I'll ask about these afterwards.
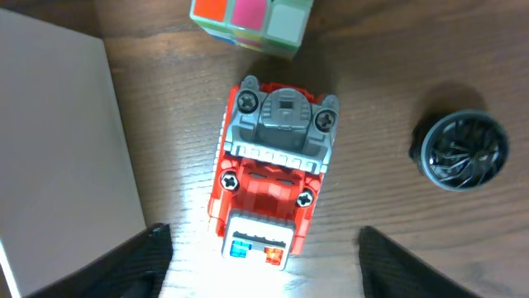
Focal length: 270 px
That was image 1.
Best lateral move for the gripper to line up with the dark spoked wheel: right.
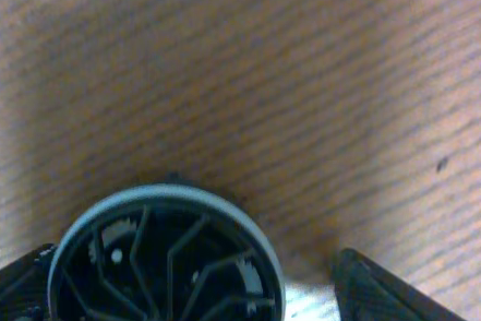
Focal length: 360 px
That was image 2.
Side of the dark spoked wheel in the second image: left.
